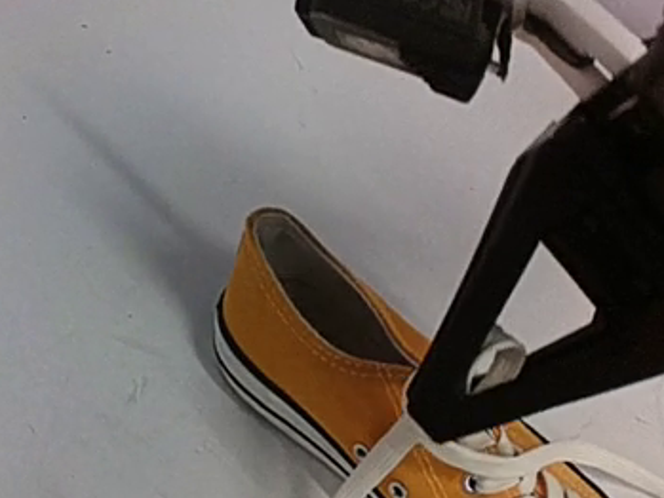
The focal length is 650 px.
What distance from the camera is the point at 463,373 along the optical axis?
168mm

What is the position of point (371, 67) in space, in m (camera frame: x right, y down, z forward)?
(0.032, -0.134, 0.468)

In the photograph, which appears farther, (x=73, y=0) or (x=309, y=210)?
(x=73, y=0)

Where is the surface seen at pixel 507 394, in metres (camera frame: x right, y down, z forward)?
(0.047, 0.038, 0.166)

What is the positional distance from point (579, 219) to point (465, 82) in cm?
4.6

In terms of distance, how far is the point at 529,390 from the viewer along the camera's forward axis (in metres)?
0.164

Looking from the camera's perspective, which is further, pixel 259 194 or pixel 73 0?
pixel 73 0

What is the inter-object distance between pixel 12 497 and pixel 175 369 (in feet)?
0.308

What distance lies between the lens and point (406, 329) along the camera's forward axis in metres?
0.262

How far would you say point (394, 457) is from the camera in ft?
0.696

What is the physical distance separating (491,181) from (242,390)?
0.223m

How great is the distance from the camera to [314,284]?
25.4 cm

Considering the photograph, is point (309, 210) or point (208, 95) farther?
point (208, 95)

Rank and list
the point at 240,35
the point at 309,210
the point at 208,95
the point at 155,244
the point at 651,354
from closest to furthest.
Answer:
the point at 651,354 → the point at 155,244 → the point at 309,210 → the point at 208,95 → the point at 240,35

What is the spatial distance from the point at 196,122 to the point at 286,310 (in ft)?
0.644

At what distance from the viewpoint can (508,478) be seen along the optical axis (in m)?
0.220

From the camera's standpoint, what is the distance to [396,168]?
1.315 feet

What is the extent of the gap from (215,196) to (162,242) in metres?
0.044

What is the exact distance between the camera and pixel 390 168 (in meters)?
0.400

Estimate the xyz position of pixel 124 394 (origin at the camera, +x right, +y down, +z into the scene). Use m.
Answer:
(-0.091, 0.065, 0.273)

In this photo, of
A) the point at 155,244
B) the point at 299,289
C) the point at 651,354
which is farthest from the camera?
the point at 155,244

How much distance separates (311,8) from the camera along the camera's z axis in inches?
6.44

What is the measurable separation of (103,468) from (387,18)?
0.207 meters
